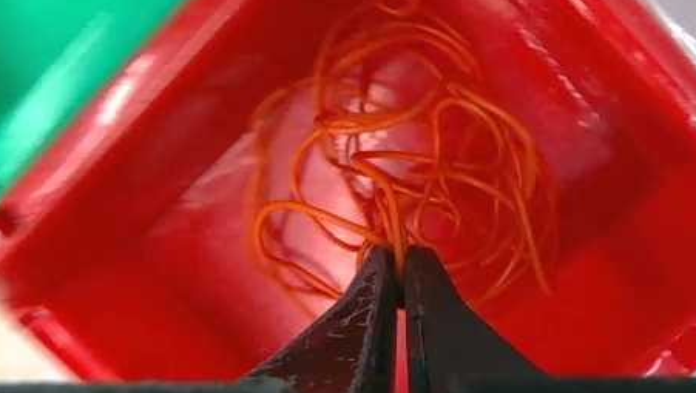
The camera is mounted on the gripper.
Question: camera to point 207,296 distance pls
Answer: 226 mm

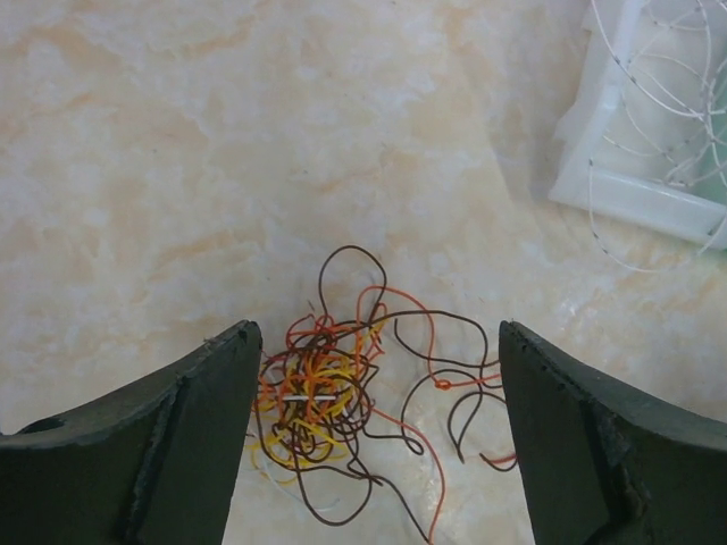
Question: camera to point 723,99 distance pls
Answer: 335 mm

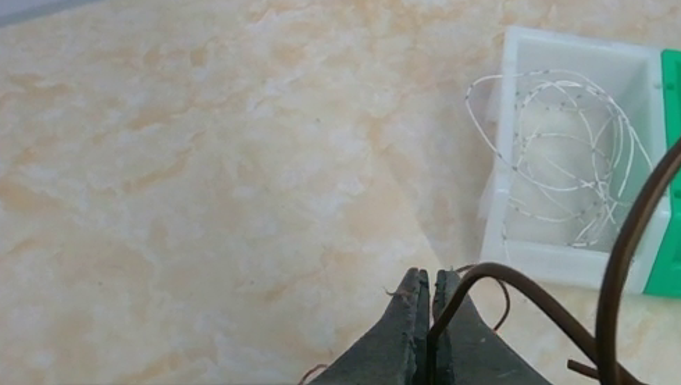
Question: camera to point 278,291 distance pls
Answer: 442 mm

